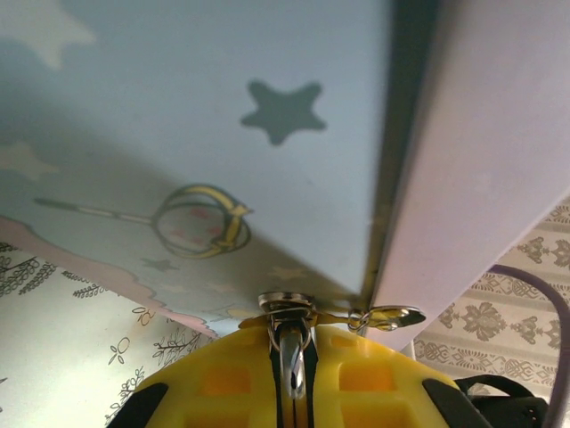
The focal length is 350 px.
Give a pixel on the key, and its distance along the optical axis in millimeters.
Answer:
(295, 364), 63 millimeters

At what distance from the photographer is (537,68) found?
3.5cm

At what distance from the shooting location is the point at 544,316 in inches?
23.68

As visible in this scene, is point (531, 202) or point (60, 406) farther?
point (60, 406)

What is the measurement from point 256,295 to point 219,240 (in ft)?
0.08

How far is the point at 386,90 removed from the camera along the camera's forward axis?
1.48 inches

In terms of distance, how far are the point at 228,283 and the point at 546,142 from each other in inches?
2.34

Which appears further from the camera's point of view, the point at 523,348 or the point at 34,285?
the point at 523,348

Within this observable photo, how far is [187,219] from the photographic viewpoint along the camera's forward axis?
0.184 feet

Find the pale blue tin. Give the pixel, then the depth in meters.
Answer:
[223, 134], 0.042 meters

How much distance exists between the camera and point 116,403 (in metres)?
0.12

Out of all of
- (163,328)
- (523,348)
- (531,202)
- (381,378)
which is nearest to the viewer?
(531,202)

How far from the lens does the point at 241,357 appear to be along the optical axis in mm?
73

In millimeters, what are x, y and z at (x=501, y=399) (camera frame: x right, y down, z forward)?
(141, 122, 226)

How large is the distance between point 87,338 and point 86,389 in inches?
0.67

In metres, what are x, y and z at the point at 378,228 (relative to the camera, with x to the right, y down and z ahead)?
(0.014, 0.002, 0.056)

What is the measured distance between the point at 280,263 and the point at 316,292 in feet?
0.05

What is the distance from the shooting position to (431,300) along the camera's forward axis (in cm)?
7.8

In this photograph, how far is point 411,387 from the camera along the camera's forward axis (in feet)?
0.20
